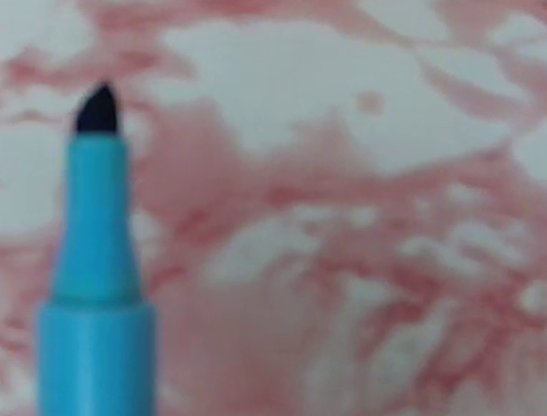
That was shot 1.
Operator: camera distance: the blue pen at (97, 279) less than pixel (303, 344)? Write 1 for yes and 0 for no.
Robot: 1
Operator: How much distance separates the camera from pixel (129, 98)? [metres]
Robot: 0.217
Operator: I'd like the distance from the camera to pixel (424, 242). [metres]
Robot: 0.209
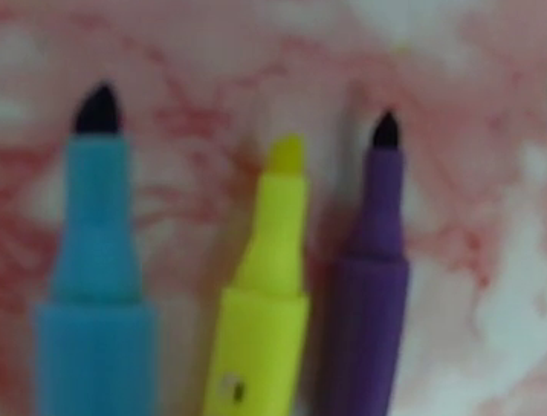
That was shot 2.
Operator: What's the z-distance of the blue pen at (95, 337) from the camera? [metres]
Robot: 0.069
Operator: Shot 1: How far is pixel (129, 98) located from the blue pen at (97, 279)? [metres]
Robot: 0.155
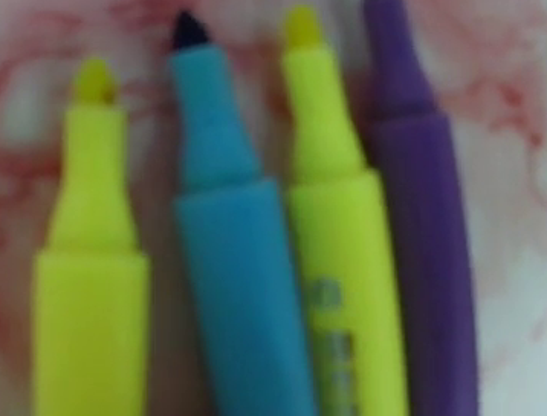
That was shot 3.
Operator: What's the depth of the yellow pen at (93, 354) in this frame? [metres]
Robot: 0.080
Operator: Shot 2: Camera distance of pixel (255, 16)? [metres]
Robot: 0.108
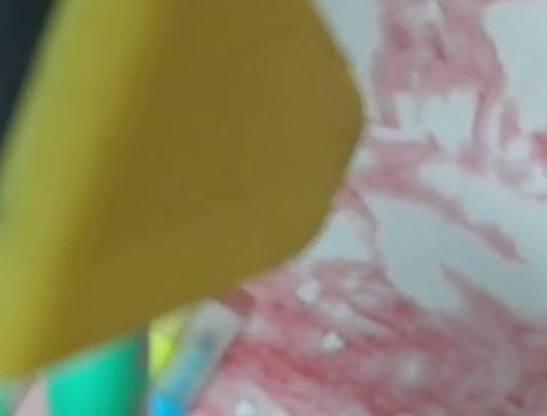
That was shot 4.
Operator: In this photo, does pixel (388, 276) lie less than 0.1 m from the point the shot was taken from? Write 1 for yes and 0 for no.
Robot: 0
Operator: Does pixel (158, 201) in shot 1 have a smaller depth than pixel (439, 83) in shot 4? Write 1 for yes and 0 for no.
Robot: 1
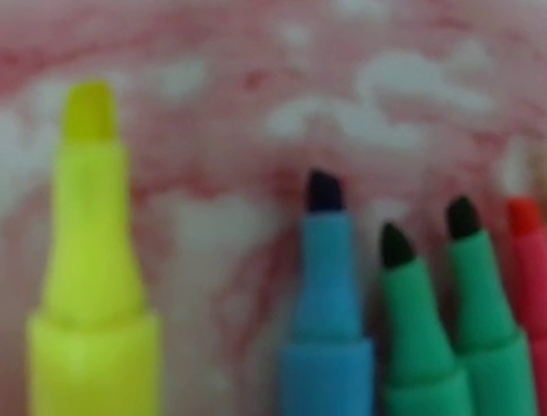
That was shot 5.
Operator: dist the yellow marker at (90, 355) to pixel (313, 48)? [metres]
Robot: 0.068
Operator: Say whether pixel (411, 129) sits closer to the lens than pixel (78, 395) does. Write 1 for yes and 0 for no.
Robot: 0
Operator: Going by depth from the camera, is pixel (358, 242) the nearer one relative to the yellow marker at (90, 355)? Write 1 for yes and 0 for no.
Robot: 0
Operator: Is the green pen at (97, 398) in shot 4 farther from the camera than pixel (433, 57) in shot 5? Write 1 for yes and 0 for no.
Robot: 0
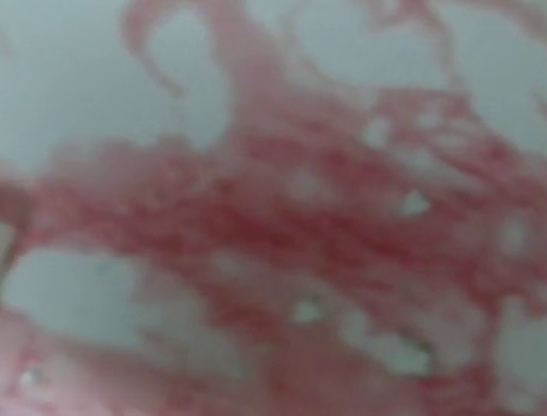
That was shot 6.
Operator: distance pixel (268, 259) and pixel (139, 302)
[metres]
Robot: 0.032
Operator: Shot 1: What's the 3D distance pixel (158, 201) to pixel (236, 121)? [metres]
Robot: 0.038
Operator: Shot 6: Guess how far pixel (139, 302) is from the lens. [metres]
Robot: 0.148
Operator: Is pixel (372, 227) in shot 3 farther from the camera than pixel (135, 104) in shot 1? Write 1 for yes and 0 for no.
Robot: 0
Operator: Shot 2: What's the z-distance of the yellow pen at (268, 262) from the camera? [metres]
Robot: 0.102
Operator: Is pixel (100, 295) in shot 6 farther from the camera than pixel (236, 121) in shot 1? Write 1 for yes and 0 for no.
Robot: 0
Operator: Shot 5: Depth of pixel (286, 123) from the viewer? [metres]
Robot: 0.107
